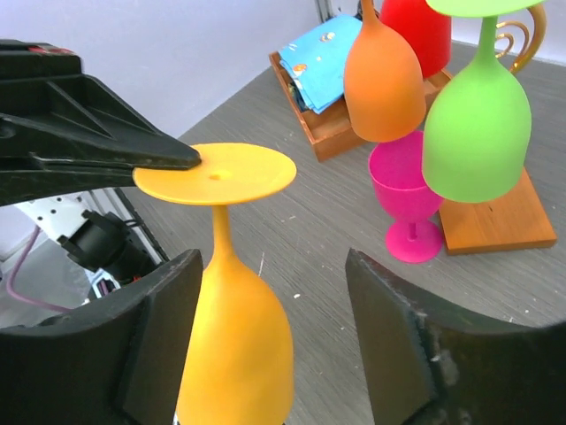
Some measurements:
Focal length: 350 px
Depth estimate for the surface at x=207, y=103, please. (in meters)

About 0.869m.

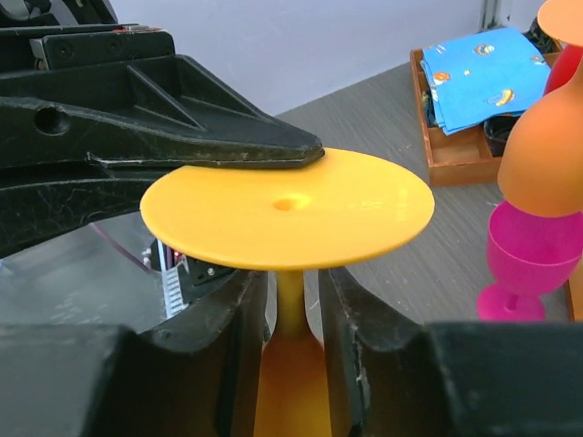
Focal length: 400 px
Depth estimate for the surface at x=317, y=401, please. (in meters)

About 0.123m.

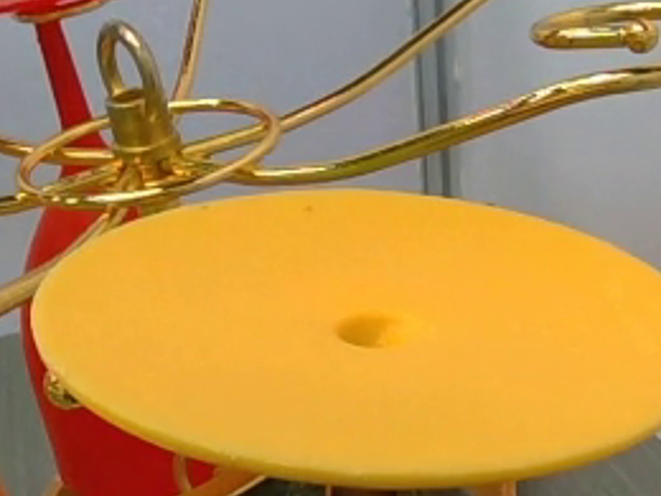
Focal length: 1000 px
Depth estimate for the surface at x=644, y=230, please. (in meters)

About 0.647m.

